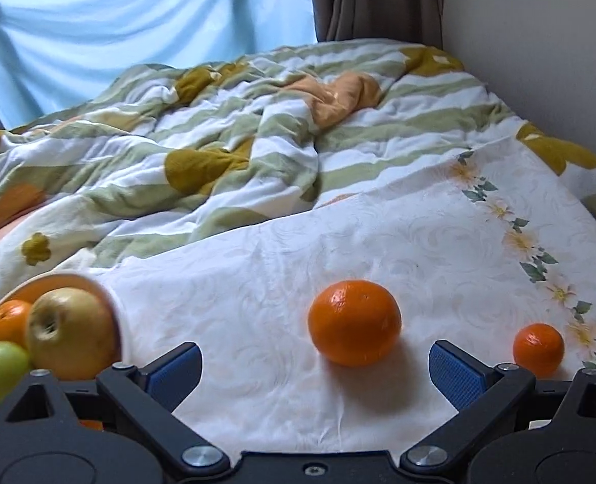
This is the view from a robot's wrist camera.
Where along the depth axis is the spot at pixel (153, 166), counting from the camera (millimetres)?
663 mm

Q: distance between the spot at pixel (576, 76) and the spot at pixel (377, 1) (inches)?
29.8 in

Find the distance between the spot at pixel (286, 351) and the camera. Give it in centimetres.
24.8 cm

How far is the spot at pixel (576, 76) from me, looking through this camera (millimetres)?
641 mm

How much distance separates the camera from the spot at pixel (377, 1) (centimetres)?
112.3 cm

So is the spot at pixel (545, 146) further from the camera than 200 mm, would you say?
yes

